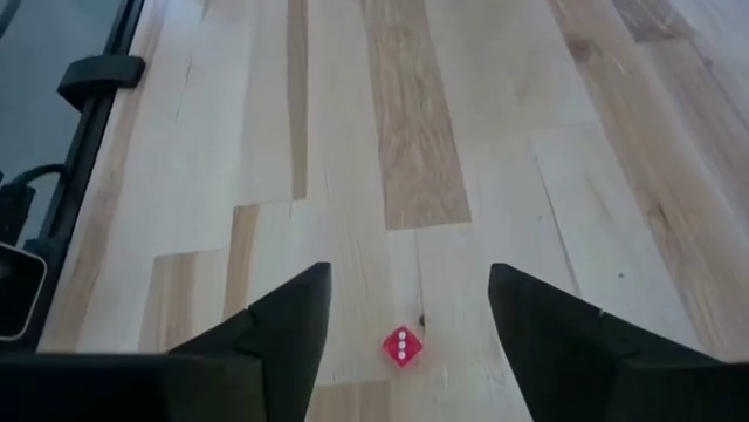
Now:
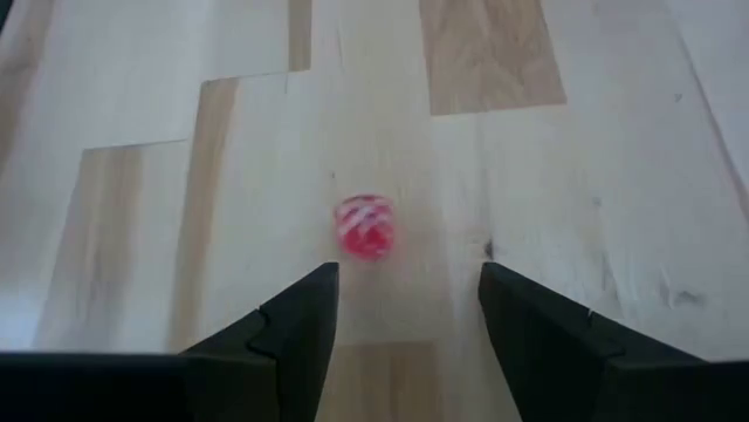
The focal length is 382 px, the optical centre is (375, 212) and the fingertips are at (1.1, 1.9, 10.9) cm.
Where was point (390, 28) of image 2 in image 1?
[359, 168]
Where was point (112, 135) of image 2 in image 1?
[174, 244]
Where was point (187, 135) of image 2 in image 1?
[225, 245]
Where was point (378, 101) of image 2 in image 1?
[352, 221]
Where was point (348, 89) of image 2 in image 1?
[331, 213]
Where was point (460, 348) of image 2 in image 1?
[405, 385]
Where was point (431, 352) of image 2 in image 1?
[387, 388]
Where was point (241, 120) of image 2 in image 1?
[261, 234]
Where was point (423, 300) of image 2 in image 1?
[381, 353]
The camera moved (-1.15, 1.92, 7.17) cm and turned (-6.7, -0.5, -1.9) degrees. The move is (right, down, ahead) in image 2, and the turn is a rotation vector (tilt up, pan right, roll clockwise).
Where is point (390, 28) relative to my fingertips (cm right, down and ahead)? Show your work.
In image 1: (359, 168)
Lens distortion: small
Without the rotation = (359, 168) rotated by (6.7, 0.5, 1.9) degrees = (364, 121)
Parallax in y = 121 − 28 = 93 px
Pixels from centre = 121 − 212 = -91 px
Depth = (focal length × move down − pixels from centre × move ahead) / parallax = (382 × 1.92 − (-91) × 7.17) / 93 = (733.44 − (-652.47)) / 93 = 1385.91 / 93 = 14.9 cm
Right of the camera = (x − centre x) × depth / focal length = (390 − 375) × 14.9 / 382 = 0.6 cm
Down from the camera = (y − centre y) × depth / focal length = (28 − 212) × 14.9 / 382 = -7.2 cm
Offset = (right, down, depth) − fingertips = (0.6, -7.2, 14.9) − (1.1, 1.9, 10.9) = (-0.5, -9.1, 4.0) cm
Between the fingers? no
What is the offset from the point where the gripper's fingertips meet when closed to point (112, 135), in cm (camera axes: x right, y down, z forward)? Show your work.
In image 1: (174, 244)
Lens distortion: small
Without the rotation = (174, 244) rotated by (6.7, 0.5, 1.9) degrees = (178, 193)
Parallax in x = 178 − 112 = 66 px
Pixels from centre = 178 − 375 = -197 px
Depth = (focal length × move right − pixels from centre × move ahead) / parallax = (382 × (-1.15) − (-197) × 7.17) / 66 = (-439.3 − (-1412.49)) / 66 = 973.19 / 66 = 14.7 cm
Right of the camera = (x − centre x) × depth / focal length = (112 − 375) × 14.7 / 382 = -10.1 cm
Down from the camera = (y − centre y) × depth / focal length = (135 − 212) × 14.7 / 382 = -3.0 cm
Offset = (right, down, depth) − fingertips = (-10.1, -3.0, 14.7) − (1.1, 1.9, 10.9) = (-11.2, -4.9, 3.8) cm
Between the fingers? no
